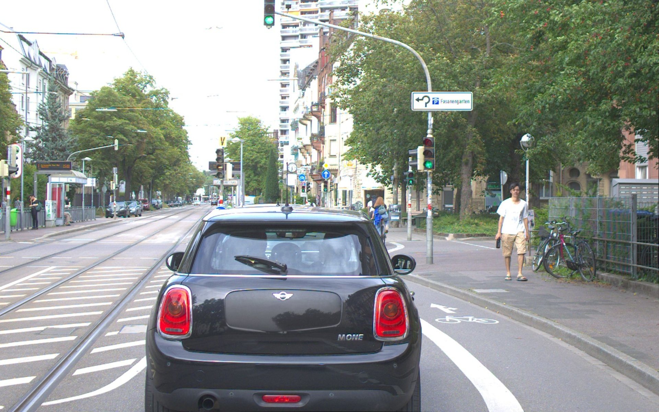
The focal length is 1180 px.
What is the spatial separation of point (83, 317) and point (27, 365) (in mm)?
4494

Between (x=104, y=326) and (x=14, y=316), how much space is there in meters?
1.79

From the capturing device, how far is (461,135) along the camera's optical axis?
50.4m

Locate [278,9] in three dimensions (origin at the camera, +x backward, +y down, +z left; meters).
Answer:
(-28.50, -4.64, 1.19)

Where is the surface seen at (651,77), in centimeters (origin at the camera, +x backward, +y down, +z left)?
(-1458, -153, -402)

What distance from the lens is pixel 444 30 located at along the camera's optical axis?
50073mm

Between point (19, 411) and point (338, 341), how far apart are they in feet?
10.1

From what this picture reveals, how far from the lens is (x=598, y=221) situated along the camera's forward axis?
21.6 meters

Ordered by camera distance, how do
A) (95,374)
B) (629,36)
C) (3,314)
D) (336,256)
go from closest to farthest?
1. (336,256)
2. (95,374)
3. (629,36)
4. (3,314)

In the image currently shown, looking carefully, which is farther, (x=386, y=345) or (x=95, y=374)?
(x=95, y=374)

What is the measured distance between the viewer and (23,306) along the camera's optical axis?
17190mm

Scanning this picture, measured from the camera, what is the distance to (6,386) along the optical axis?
32.0 ft

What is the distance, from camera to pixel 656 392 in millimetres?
9704

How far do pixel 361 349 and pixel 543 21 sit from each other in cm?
1023

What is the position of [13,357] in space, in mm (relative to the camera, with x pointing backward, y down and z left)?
(-11555, 1516, 3084)

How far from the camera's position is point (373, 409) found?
6530 millimetres

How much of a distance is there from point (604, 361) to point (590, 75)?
5.17m

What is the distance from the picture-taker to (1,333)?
44.2 feet

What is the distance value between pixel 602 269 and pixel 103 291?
8.86 m

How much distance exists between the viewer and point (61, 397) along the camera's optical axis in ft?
30.4

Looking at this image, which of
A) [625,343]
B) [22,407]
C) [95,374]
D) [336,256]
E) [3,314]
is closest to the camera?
[336,256]

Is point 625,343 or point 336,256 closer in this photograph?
point 336,256
